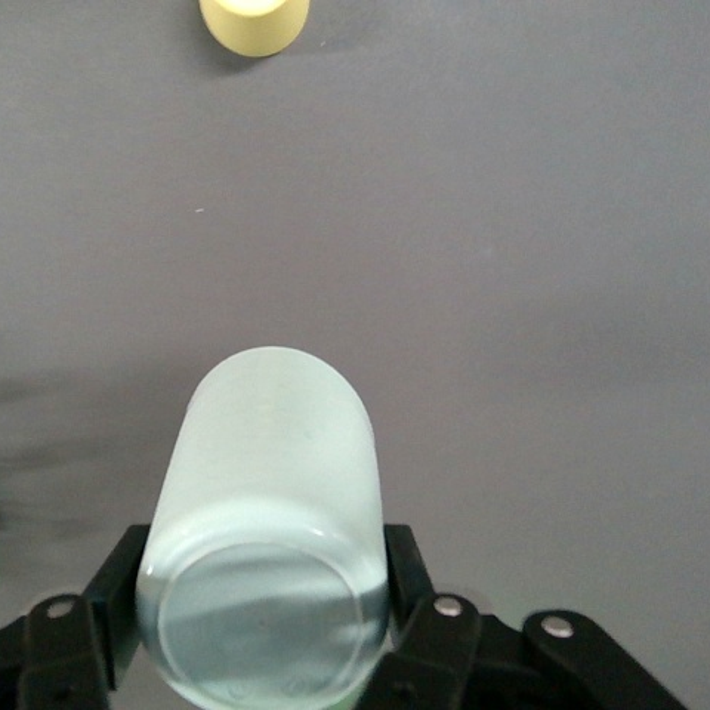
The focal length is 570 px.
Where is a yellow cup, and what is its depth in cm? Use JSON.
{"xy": [253, 22], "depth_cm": 34.0}
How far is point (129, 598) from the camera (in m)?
0.136
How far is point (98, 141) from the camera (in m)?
0.425
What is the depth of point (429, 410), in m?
0.506
